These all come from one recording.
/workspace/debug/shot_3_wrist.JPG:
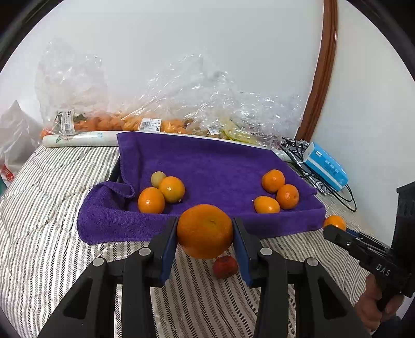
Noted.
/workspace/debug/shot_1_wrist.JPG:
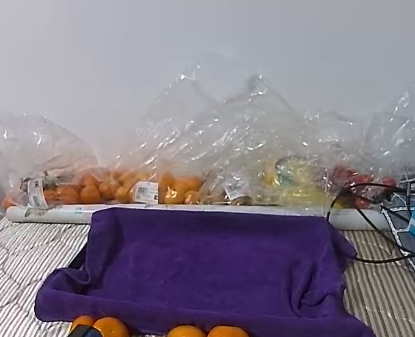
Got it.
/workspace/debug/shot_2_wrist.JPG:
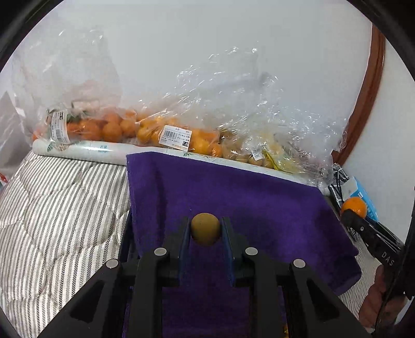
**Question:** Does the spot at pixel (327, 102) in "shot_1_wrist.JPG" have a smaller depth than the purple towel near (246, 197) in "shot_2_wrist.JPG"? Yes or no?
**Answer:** No

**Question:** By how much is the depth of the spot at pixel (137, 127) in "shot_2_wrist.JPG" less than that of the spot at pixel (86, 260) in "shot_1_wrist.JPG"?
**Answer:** 21.5 centimetres

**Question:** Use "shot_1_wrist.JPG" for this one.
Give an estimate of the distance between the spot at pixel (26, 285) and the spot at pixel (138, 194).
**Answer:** 25.4 centimetres

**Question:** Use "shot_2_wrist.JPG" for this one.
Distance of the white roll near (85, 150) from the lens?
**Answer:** 19.1 centimetres

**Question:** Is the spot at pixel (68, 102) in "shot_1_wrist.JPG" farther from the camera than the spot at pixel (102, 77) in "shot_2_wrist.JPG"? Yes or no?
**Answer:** Yes

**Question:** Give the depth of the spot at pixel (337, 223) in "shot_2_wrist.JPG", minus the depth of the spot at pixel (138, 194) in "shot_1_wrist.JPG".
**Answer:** -44.5 centimetres

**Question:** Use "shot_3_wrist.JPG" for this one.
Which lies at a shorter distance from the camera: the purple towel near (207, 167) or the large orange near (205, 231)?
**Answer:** The large orange

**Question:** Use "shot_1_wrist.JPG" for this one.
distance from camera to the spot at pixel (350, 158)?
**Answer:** 57.6 centimetres

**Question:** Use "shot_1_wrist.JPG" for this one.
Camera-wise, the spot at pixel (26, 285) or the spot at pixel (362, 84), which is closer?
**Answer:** The spot at pixel (26, 285)

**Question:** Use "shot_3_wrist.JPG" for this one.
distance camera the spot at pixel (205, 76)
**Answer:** 37.8 centimetres

